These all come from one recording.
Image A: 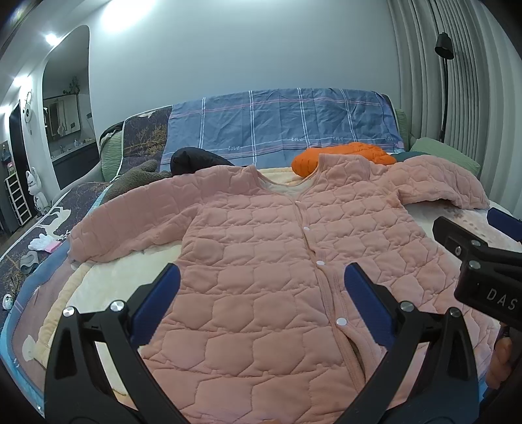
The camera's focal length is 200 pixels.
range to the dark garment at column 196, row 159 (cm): 46
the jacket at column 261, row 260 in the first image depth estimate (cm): 28
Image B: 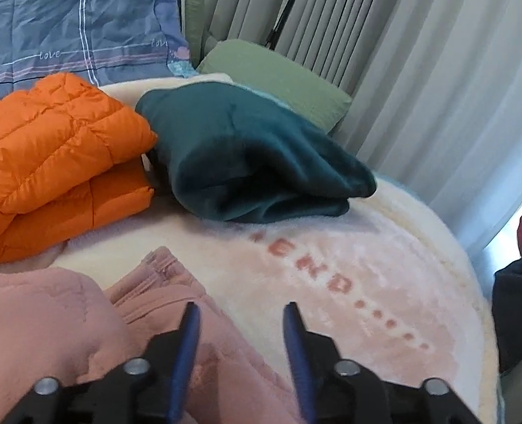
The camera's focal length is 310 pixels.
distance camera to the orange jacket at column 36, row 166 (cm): 20
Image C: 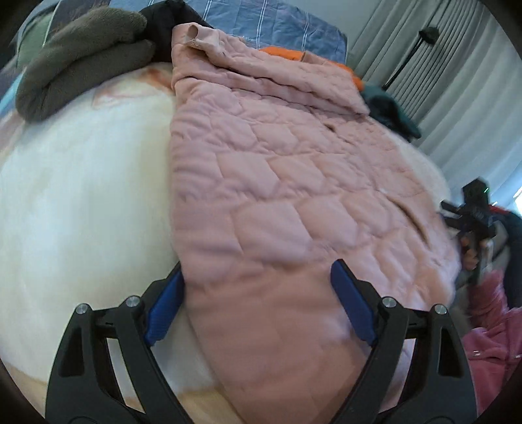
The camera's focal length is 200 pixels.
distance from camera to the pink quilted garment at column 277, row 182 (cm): 15
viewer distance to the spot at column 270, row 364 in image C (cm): 8
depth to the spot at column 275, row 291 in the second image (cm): 27
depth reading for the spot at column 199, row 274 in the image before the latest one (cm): 26
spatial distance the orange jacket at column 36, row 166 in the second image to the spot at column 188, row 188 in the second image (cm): 15
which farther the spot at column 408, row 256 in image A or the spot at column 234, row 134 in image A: spot at column 234, row 134 in image A
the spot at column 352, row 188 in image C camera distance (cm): 19
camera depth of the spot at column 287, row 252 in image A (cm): 29
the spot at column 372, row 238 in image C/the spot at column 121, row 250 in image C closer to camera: spot at column 121, row 250 in image C
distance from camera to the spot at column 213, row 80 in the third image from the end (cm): 117
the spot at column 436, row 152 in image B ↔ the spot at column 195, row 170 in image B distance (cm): 90
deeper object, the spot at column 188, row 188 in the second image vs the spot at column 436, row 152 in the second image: spot at column 436, row 152 in the second image
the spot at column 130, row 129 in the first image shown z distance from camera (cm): 115
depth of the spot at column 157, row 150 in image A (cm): 115
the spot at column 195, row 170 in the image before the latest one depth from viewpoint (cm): 28
